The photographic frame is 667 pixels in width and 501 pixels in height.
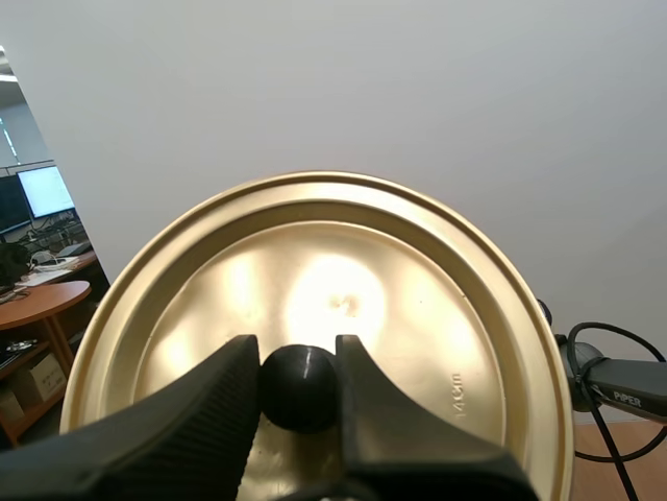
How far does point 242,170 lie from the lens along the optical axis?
0.570m

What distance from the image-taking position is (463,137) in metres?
0.522

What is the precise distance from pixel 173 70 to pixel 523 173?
0.480m

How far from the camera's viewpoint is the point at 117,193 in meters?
0.605

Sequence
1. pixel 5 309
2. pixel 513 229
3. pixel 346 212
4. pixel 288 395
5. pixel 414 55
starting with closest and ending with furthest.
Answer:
1. pixel 288 395
2. pixel 346 212
3. pixel 414 55
4. pixel 513 229
5. pixel 5 309

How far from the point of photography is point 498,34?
476mm

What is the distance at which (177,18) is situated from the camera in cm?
50.6

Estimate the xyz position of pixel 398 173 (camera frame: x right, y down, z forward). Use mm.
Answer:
(78, -102, 548)

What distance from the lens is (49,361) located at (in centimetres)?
224.8

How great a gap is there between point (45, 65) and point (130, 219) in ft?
0.758

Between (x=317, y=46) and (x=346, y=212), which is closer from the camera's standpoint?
(x=346, y=212)

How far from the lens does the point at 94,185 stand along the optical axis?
0.604m

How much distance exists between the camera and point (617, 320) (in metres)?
0.585

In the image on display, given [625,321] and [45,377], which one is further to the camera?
[45,377]

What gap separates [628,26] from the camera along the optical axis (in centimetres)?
45.8

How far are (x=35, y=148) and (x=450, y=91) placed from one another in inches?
144.92

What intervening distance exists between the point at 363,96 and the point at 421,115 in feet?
0.257

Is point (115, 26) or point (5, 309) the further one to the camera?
point (5, 309)

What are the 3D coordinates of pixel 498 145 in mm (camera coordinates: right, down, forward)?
(203, -134, 520)

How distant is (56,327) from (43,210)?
4.858 feet

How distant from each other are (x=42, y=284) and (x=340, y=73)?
2425 millimetres

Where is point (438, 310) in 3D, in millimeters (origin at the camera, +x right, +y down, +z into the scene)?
(36, 22, 148)

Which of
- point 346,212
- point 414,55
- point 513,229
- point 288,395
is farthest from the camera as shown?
point 513,229
